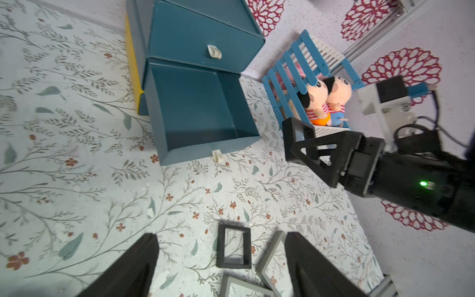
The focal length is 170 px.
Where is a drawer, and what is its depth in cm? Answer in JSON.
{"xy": [183, 31], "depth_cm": 23.1}
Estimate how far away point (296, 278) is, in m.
0.084
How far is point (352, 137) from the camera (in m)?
0.199
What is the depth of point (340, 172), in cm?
20.1
